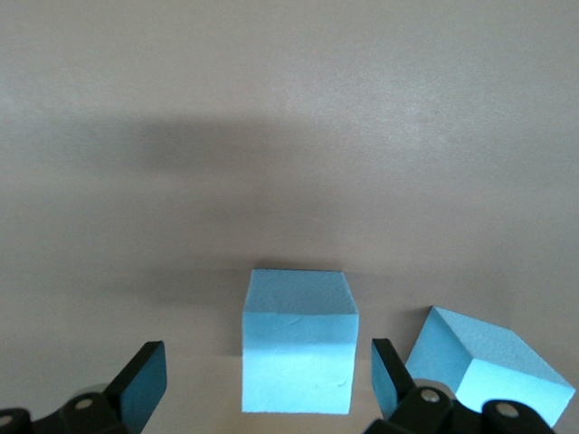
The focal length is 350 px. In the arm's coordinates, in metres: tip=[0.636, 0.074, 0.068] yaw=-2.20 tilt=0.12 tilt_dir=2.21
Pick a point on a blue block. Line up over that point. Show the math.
Blue block: pixel (298, 353)
Where the gripper would land: (271, 329)
Offset right in the image ≈ 0.014 m
Offset up in the image ≈ -0.012 m
Image right, in the arm's axes = (cos(yaw), sin(yaw)) = (cos(-2.20), sin(-2.20)) = (-0.589, -0.808)
Image up, in the arm's axes = (-sin(yaw), cos(yaw)) = (0.808, -0.589)
Move = offset right × image right + offset up × image up = 0.014 × (-0.589, -0.808) + (-0.012) × (0.808, -0.589) = (-0.018, -0.004) m
Target = tip + move = (0.636, 0.074) + (-0.018, -0.004) = (0.618, 0.070) m
Distance to move = √((-0.018)² + (-0.004)²) = 0.018 m
Lined up before moving (within 0.02 m)? 0.018 < 0.02, so yes
